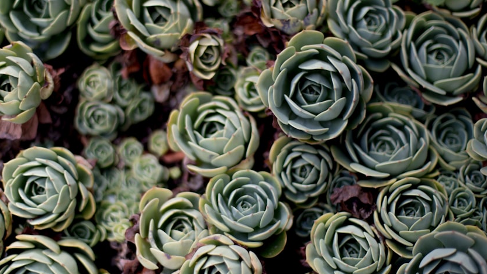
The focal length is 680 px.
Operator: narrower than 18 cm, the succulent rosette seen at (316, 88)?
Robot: yep
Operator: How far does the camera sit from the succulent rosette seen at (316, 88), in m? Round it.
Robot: about 0.59 m
